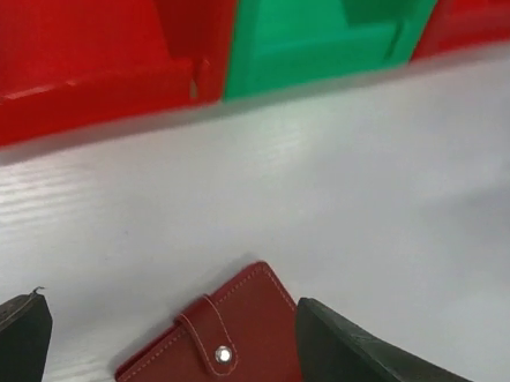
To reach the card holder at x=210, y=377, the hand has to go right.
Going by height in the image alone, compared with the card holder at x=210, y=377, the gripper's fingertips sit higher.
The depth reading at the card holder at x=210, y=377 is 26.5 centimetres.
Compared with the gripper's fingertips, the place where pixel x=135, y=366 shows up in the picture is lower.
